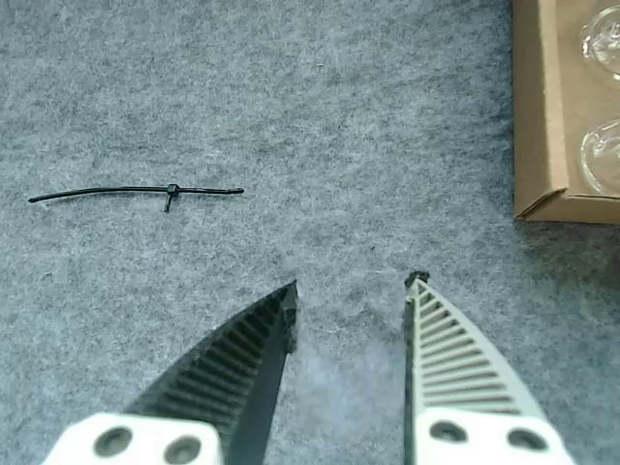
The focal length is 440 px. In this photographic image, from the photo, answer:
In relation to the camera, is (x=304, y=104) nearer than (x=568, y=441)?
No

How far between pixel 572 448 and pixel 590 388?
2.3cm

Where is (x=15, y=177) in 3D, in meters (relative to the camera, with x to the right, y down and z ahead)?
(-0.151, -0.028, 0.225)

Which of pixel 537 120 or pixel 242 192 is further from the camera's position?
pixel 242 192

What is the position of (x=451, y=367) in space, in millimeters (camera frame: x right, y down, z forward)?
(30, 29, 94)

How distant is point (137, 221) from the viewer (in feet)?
0.683

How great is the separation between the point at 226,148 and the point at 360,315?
0.099m

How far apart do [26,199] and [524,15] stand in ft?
0.793

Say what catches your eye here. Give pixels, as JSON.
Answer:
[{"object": "thin black cable tie", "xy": [137, 190]}]

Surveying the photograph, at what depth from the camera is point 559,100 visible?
14.2 cm

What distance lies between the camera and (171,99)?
21.6 cm

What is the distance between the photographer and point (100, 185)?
0.706ft

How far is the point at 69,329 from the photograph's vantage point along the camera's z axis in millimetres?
205

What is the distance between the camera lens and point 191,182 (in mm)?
207

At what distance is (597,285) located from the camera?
0.553 ft

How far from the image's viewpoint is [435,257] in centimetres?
18.0

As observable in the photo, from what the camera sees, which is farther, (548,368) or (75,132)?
(75,132)

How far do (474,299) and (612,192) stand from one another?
0.223 feet
